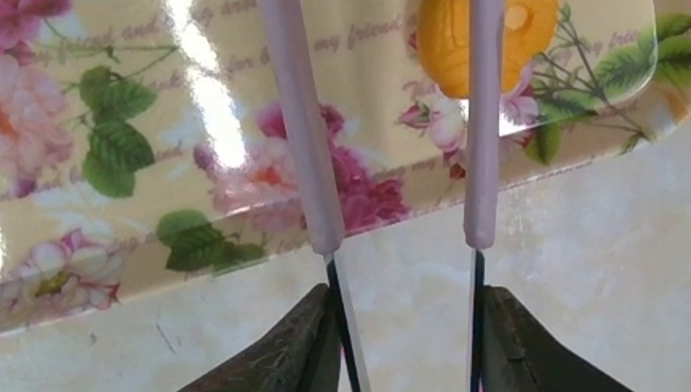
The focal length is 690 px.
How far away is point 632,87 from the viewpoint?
20.0 centimetres

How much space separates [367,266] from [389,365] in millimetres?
38

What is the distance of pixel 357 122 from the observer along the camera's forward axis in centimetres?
20.0

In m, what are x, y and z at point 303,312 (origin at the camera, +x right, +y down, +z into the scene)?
(-0.007, 0.021, 0.124)

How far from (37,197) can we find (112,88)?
0.039 metres

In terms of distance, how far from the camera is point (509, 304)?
123 millimetres

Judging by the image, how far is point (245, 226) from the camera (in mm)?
206

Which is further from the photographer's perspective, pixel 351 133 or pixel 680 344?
pixel 680 344

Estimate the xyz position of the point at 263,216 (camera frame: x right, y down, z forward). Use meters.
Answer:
(-0.023, 0.006, 0.207)

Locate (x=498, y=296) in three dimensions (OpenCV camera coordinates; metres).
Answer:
(0.029, 0.019, 0.130)

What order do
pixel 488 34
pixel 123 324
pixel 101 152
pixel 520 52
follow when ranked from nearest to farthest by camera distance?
pixel 488 34 → pixel 520 52 → pixel 101 152 → pixel 123 324

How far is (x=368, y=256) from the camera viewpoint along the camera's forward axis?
21.9cm

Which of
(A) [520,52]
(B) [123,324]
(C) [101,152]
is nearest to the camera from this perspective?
(A) [520,52]

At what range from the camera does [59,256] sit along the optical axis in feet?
0.696

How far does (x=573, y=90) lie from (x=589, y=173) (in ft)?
0.095

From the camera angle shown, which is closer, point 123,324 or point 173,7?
point 173,7

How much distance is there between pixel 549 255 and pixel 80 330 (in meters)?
0.150

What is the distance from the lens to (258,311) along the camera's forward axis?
0.224 m

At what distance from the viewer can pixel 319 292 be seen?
13.9cm

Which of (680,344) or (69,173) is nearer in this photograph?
(69,173)

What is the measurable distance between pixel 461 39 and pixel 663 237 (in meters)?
0.106

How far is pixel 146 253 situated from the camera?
0.686ft

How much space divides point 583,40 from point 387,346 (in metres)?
0.116
